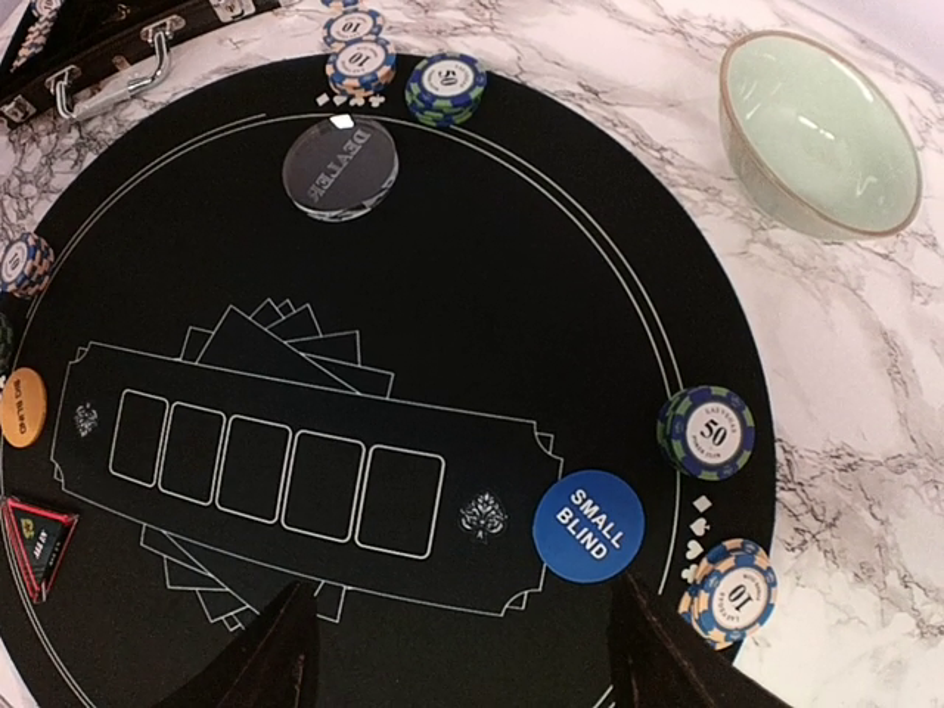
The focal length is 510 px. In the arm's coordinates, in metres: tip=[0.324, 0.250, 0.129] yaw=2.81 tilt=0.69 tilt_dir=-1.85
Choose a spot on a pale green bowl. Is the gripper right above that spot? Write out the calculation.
Pale green bowl: pixel (820, 151)
Where the gripper would land: (476, 537)
Offset right in the image ≈ 0.190 m
Offset up in the image ≈ 0.179 m
Image right, in the arm's axes = (cos(yaw), sin(yaw)) = (cos(2.81), sin(2.81)) = (-0.946, 0.326)
Image up, in the arm's axes = (-sin(yaw), cos(yaw)) = (-0.326, -0.946)
Move = offset right × image right + offset up × image up = 0.190 × (-0.946, 0.326) + 0.179 × (-0.326, -0.946) = (-0.238, -0.107) m
Goal = tip + move = (0.324, 0.250) + (-0.238, -0.107) = (0.086, 0.143) m
Length of the move = √((-0.238)² + (-0.107)²) = 0.261 m
Lined up (within 0.02 m)? 0.261 ≥ 0.02, so no
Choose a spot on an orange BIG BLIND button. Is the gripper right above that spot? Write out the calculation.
Orange BIG BLIND button: pixel (24, 391)
Where the gripper would land: (476, 537)
Offset right in the image ≈ -0.271 m
Offset up in the image ≈ 0.063 m
Image right, in the arm's axes = (cos(yaw), sin(yaw)) = (cos(2.81), sin(2.81)) = (-0.946, 0.326)
Image up, in the arm's axes = (-sin(yaw), cos(yaw)) = (-0.326, -0.946)
Move = offset right × image right + offset up × image up = -0.271 × (-0.946, 0.326) + 0.063 × (-0.326, -0.946) = (0.236, -0.148) m
Goal = tip + move = (0.324, 0.250) + (0.236, -0.148) = (0.560, 0.102) m
Length of the move = √(0.236² + (-0.148)²) = 0.279 m
Lined up (within 0.02 m)? 0.279 ≥ 0.02, so no
